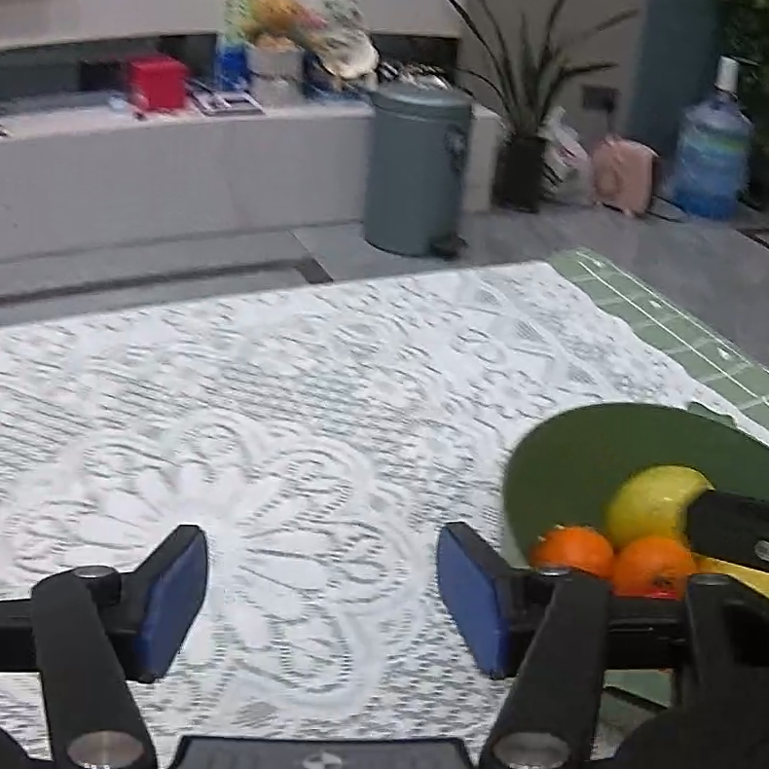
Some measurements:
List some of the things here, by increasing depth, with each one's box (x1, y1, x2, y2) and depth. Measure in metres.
1. orange fruit: [611, 535, 698, 598]; 0.318 m
2. orange fruit: [530, 527, 614, 580]; 0.347 m
3. gray trash can: [364, 82, 473, 256]; 1.654 m
4. red box: [129, 55, 188, 113]; 1.713 m
5. pink suitcase: [592, 136, 656, 217]; 2.169 m
6. blue water jug: [665, 57, 753, 220]; 2.230 m

